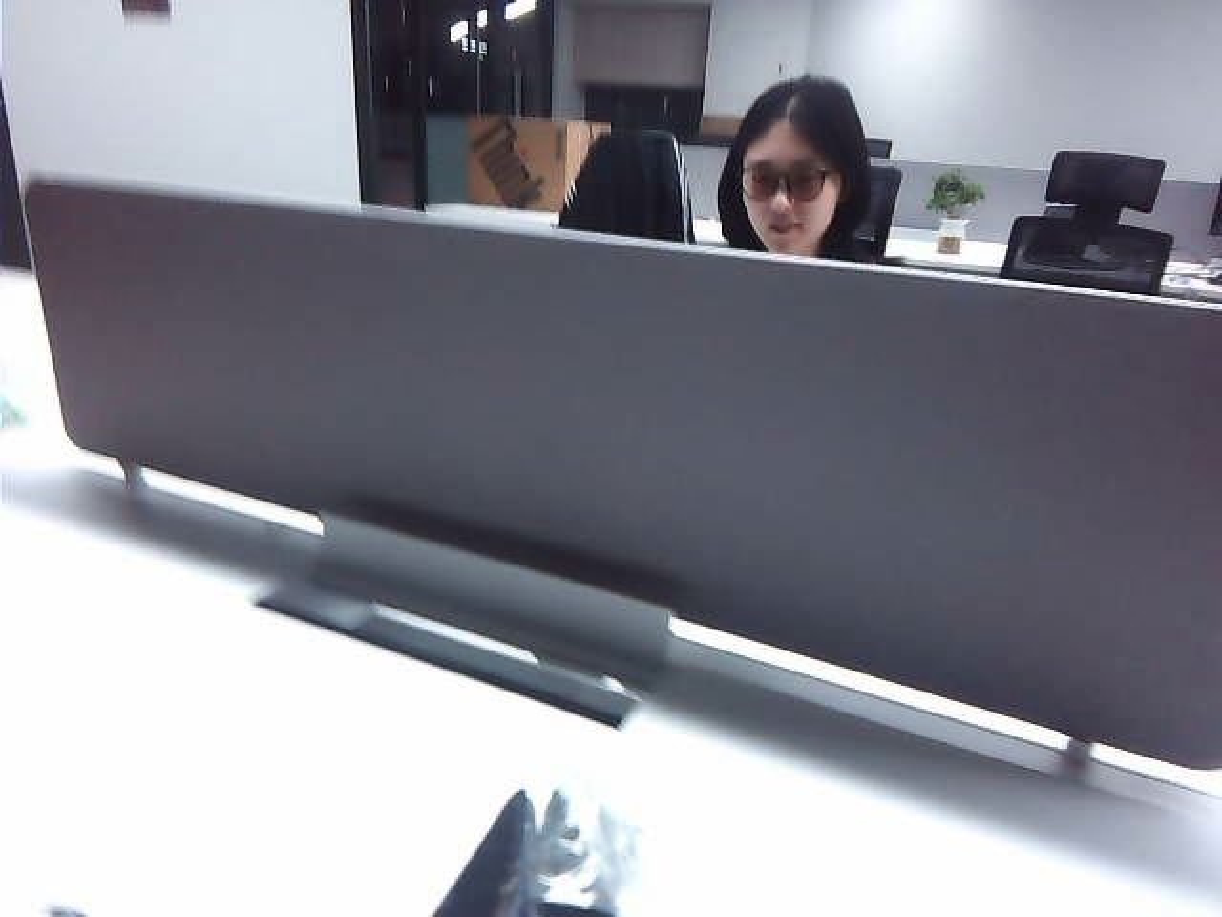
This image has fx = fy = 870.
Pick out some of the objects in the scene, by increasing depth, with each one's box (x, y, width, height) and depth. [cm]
gray desk divider panel: [29, 185, 1193, 583]; 59.6 cm
green potted plant: [0, 392, 25, 38]; 113.5 cm
sunglasses: [743, 162, 88, 39]; 119.7 cm
black office chair: [1001, 151, 171, 143]; 255.6 cm
cardboard box: [468, 115, 143, 97]; 413.0 cm

